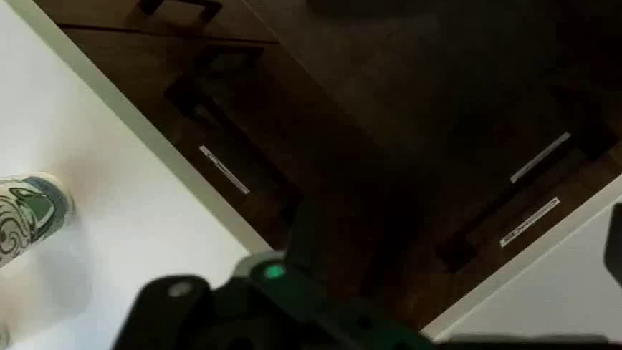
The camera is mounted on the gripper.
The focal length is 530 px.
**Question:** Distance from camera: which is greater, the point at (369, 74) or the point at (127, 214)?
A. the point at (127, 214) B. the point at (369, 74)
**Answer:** B

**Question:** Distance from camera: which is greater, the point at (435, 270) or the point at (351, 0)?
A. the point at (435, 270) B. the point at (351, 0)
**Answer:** B

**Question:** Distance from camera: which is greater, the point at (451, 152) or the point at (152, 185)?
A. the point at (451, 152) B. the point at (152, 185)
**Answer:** A

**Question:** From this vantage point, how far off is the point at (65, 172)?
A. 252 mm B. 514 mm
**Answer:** B

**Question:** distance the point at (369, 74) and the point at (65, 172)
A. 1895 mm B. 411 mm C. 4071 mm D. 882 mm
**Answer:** D

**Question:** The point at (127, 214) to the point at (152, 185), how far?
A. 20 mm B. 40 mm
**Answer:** B

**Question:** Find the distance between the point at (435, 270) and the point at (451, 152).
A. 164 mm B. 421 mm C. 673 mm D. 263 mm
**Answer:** C

